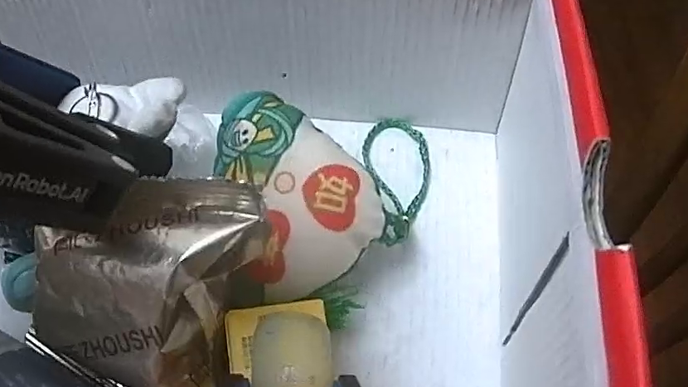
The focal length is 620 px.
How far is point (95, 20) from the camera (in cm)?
23.6
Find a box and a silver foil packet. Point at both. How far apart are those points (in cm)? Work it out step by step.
Box: at (442, 17), depth ≈ 21.4 cm
Silver foil packet: at (133, 298), depth ≈ 17.4 cm
Difference in the image plane ≈ 14.2 cm
Depth difference = 21.4 - 17.4 = 4.0 cm
Straight-line distance = √(difference in the image plane² + depth difference²) = √(14.2² + 4.0²) = 14.8 cm
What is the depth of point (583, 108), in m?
0.138
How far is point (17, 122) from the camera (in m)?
0.127
